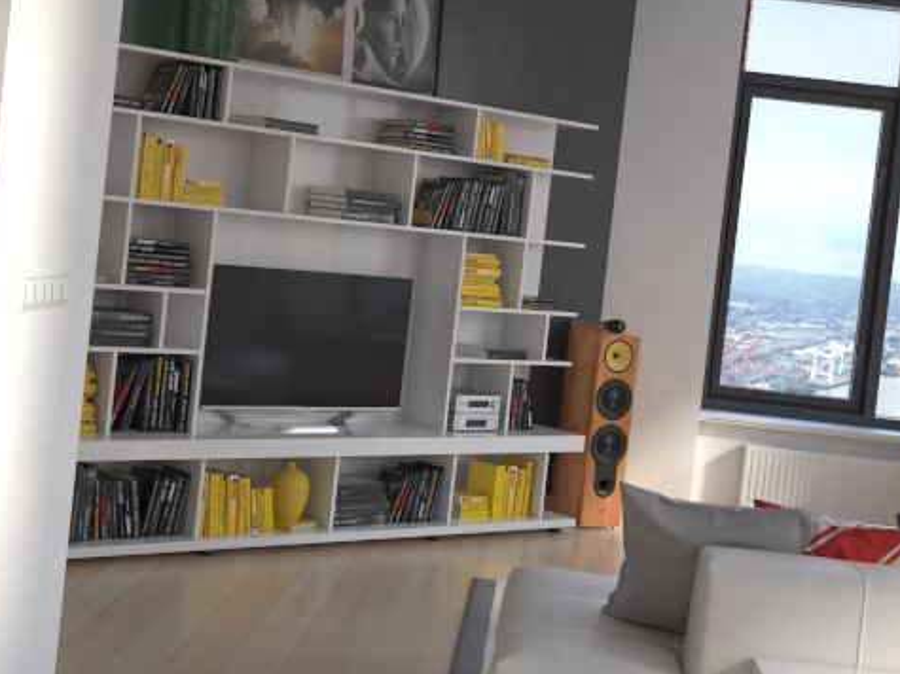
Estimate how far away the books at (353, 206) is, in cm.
766.5
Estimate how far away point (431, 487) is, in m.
7.947
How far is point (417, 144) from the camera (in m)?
7.858
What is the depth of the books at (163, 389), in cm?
701.1
